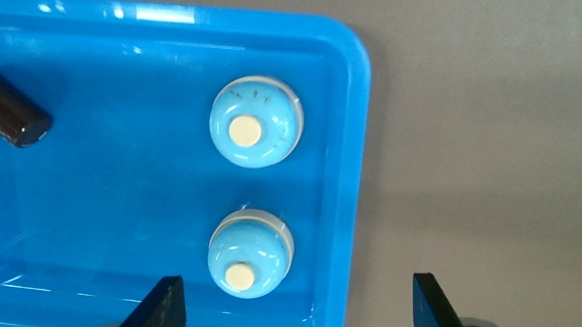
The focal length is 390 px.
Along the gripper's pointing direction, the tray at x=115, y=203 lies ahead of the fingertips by fourteen centimetres.
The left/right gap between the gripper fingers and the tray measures fifteen centimetres left.
